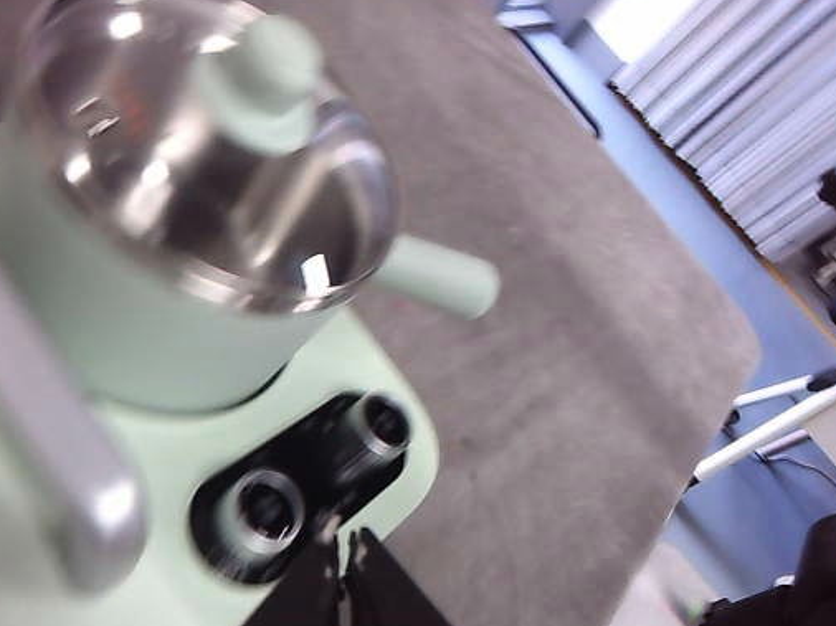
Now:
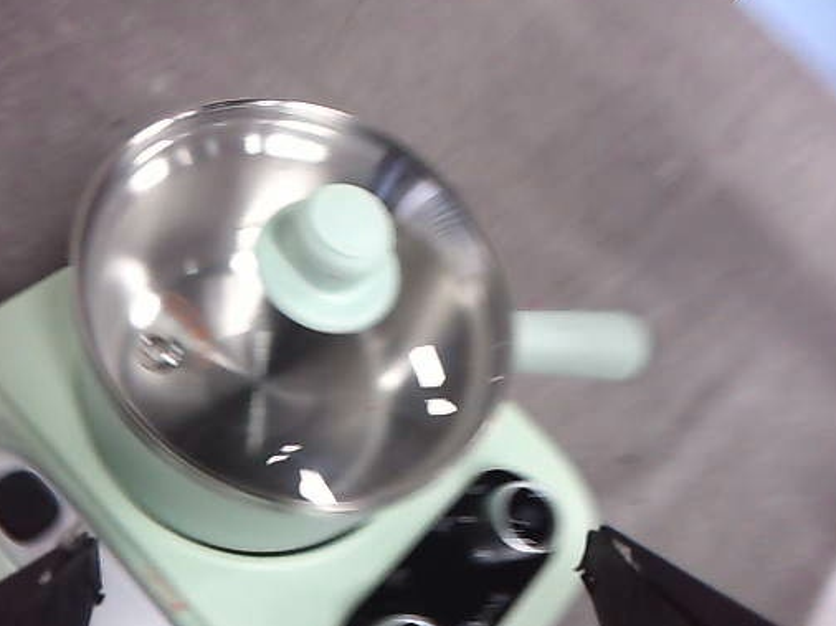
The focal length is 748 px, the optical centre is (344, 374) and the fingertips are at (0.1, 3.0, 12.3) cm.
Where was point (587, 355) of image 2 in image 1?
[450, 280]
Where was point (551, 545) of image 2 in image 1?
[403, 450]
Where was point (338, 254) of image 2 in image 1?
[271, 68]
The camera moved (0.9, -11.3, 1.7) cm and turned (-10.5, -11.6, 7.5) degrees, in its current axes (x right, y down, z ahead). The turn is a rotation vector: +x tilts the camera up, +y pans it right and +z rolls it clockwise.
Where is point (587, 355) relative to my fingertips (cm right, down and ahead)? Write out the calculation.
In image 1: (450, 280)
Lens distortion: small
With the camera's turn undone = (450, 280) rotated by (10.5, 11.6, -7.5) degrees = (595, 102)
Disparity in y = 102 - 355 = -253 px
Pixels from centre = 102 - 374 = -272 px
Depth = (focal length · move down - pixels from centre · move ahead) / disparity = (748 · (-11.3) - (-272) · 1.7) / (-253) = (-8452.4 - (-462.4)) / (-253) = -7990 / (-253) = 31.6 cm
Right of the camera = (x - centre x) · depth / focal length = (587 - 344) · 31.6 / 748 = 10.3 cm
Down from the camera = (y - centre y) · depth / focal length = (355 - 374) · 31.6 / 748 = -0.8 cm
From the fingertips = (right, down, depth) - fingertips = (10.3, -0.8, 31.6) - (0.1, 3.0, 12.3) = (10.2, -3.8, 19.3) cm
Between the fingers? no
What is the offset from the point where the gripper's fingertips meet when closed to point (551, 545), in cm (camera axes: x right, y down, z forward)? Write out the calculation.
In image 1: (403, 450)
Lens distortion: small
With the camera's turn undone = (403, 450) rotated by (10.5, 11.6, -7.5) degrees = (561, 294)
Disparity in y = 294 - 545 = -251 px
Pixels from centre = 294 - 374 = -80 px
Depth = (focal length · move down - pixels from centre · move ahead) / disparity = (748 · (-11.3) - (-80) · 1.7) / (-251) = (-8452.4 - (-136)) / (-251) = -8316.4 / (-251) = 33.1 cm
Right of the camera = (x - centre x) · depth / focal length = (551 - 344) · 33.1 / 748 = 9.2 cm
Down from the camera = (y - centre y) · depth / focal length = (545 - 374) · 33.1 / 748 = 7.6 cm
From the fingertips = (right, down, depth) - fingertips = (9.2, 7.6, 33.1) - (0.1, 3.0, 12.3) = (9.1, 4.6, 20.8) cm
Between the fingers? no
